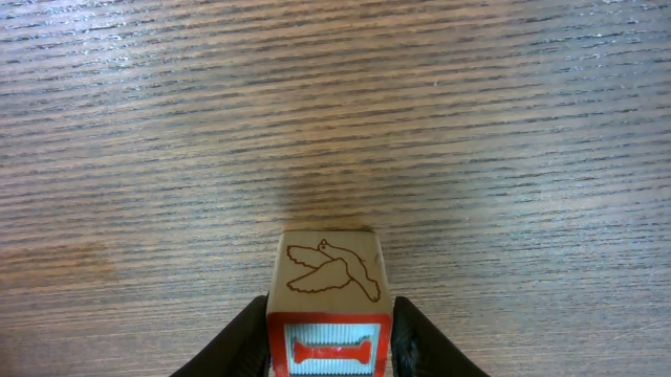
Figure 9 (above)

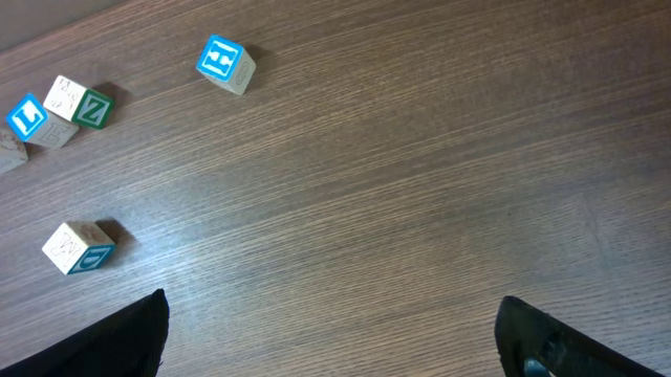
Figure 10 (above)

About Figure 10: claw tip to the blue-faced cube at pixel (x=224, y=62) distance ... 8.9 in
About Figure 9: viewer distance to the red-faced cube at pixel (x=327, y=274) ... 3.4 in
